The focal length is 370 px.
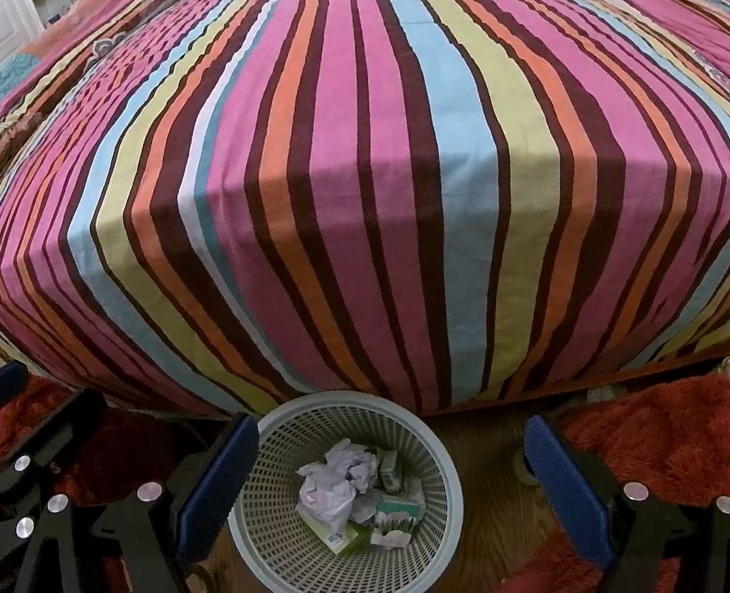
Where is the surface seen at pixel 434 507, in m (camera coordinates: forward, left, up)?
(0.371, -0.079, -0.248)

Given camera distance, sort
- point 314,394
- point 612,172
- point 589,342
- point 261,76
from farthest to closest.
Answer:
point 314,394, point 589,342, point 261,76, point 612,172

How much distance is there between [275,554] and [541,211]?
42.4 centimetres

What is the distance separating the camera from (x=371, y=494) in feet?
1.39

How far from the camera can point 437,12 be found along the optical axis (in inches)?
10.58

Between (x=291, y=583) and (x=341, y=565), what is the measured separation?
0.10m

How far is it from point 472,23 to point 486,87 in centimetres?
13.1

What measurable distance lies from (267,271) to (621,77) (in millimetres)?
303

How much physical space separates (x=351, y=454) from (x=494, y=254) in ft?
1.07

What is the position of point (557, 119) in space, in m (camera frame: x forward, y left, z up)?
(0.175, -0.111, 0.107)

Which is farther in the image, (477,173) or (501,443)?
(501,443)

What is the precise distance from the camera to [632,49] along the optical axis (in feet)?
0.74

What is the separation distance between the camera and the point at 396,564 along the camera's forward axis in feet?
1.17

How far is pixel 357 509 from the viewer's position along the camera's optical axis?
41.1cm

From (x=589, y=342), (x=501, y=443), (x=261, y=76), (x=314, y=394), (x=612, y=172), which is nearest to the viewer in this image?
(x=612, y=172)

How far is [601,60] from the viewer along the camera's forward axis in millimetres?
208

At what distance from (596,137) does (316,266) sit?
0.612 feet

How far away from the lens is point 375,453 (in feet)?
1.49

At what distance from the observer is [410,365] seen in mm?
309

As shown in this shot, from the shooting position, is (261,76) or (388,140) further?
(261,76)

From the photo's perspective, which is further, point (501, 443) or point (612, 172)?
point (501, 443)

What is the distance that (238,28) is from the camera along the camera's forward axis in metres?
0.32

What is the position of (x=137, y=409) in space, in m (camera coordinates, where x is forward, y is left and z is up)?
(0.410, 0.315, -0.148)
